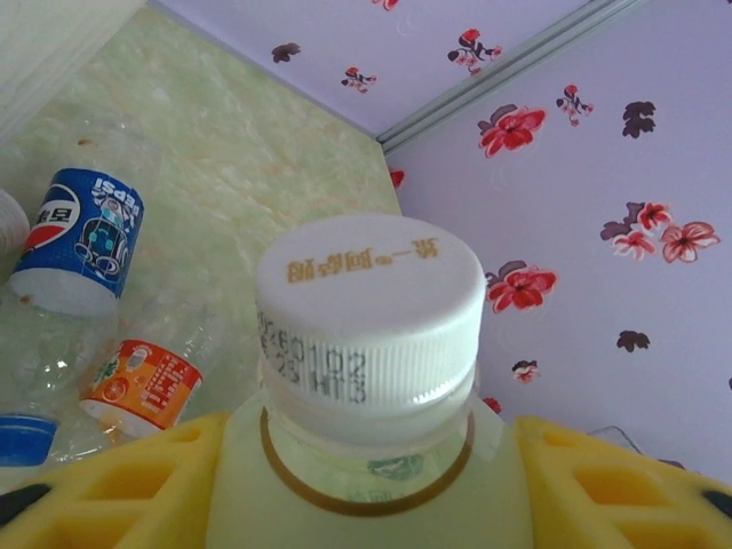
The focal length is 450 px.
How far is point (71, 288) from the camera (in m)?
0.253
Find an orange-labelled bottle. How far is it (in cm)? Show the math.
Position in the image: (142, 384)
Opposite edges: (121, 338), (194, 394)
Apparent size = sqrt((194 - 121)**2 + (394 - 338)**2) = 92 px
True size ~ 5.7 cm
Distance from the camera = focal length * true size / apparent size = 450 * 5.7 / 92 = 27.9 cm
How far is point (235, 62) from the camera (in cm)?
55.6
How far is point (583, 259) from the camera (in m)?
0.705
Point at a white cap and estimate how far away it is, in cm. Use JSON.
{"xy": [368, 299], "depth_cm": 6.4}
